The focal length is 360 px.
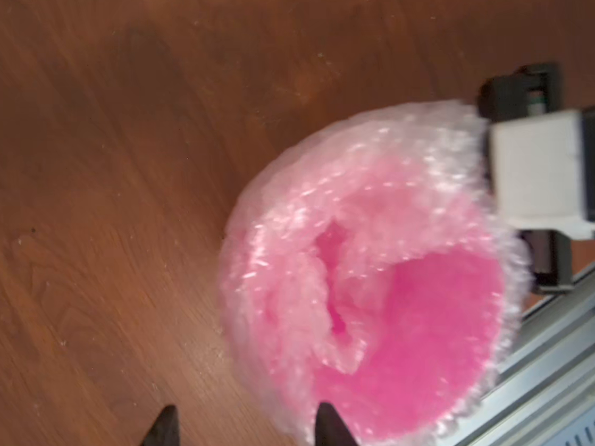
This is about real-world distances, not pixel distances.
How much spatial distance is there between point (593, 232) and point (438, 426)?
0.315ft

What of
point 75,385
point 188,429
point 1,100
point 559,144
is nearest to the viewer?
point 559,144

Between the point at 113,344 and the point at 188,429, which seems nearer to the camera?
the point at 113,344

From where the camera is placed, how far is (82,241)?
0.779 ft

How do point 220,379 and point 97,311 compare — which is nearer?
point 97,311

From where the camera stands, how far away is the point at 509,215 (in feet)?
0.51

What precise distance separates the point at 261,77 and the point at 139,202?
0.12m

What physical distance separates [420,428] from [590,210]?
0.344ft

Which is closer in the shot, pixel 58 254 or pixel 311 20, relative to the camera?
pixel 58 254

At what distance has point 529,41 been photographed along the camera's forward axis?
322 mm

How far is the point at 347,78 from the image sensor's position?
0.918 feet

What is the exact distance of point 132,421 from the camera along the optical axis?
0.26m

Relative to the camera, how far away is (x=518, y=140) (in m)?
0.15

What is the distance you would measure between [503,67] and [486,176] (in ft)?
0.69

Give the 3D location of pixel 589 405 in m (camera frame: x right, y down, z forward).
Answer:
(0.275, 0.162, 0.385)

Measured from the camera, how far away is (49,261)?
0.23 m

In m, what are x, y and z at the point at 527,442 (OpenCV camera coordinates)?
(0.211, 0.191, 0.370)

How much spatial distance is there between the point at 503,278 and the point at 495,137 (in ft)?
0.18

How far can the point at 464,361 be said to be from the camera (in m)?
0.17

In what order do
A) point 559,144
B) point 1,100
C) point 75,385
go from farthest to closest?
point 75,385 → point 1,100 → point 559,144

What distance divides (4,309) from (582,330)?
488 millimetres

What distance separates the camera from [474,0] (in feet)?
0.99

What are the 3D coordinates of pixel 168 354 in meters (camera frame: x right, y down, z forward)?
(-0.098, 0.093, 0.263)
